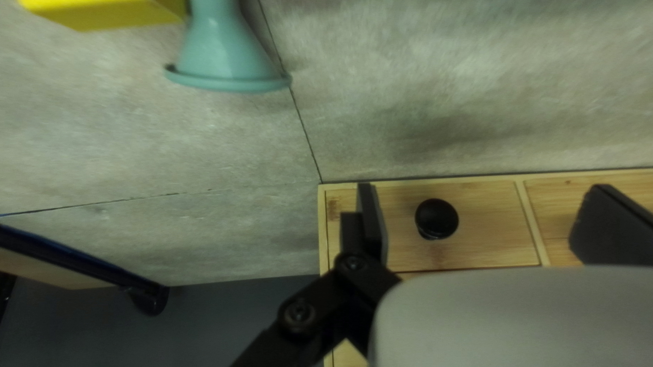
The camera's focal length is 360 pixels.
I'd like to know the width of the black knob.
The black knob: about 1.2 inches.
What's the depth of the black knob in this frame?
I'd estimate 10.2 inches.
